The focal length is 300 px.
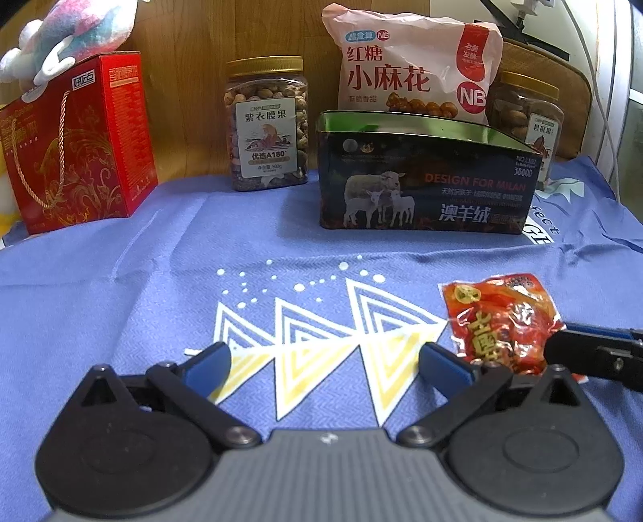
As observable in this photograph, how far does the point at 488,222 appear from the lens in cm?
24.6

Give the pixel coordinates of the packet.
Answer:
(500, 321)

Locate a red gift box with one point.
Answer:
(78, 145)

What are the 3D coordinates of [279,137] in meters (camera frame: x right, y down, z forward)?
(-0.054, -0.150, 0.297)

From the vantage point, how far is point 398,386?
138mm

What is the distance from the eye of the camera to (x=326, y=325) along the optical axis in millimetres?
167

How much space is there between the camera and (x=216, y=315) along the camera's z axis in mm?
170

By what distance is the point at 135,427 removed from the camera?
0.173 feet

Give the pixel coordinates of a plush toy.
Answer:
(68, 36)

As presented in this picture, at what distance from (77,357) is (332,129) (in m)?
0.324

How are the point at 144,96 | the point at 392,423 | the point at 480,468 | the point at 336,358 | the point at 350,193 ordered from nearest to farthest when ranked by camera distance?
the point at 480,468
the point at 392,423
the point at 336,358
the point at 350,193
the point at 144,96

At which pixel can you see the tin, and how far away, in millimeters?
[425,176], 222 millimeters

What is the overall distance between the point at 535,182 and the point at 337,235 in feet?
0.635

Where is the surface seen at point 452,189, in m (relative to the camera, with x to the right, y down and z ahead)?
(0.103, -0.072, 0.228)

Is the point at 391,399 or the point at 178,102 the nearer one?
the point at 391,399

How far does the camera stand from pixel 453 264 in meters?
0.205

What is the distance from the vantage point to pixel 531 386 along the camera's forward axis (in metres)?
0.076

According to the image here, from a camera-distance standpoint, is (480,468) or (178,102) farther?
(178,102)

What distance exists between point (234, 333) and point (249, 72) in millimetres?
267

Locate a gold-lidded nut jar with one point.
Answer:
[267, 124]

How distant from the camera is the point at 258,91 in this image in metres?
0.266

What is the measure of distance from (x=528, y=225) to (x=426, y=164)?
154mm
